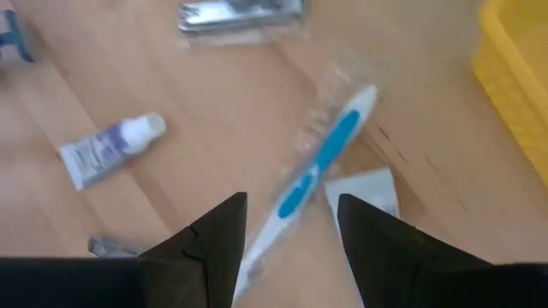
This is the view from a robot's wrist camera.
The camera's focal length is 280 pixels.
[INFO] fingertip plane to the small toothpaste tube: 8.0cm.
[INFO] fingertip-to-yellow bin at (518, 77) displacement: Right 8.0cm, up 4.7cm, forward 0.9cm.
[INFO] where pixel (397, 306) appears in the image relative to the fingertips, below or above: Below.
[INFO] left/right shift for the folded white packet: Right 4.0cm.
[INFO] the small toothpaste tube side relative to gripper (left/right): Left.
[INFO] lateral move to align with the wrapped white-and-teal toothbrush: Right 1.6cm.
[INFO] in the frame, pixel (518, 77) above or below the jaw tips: Above.
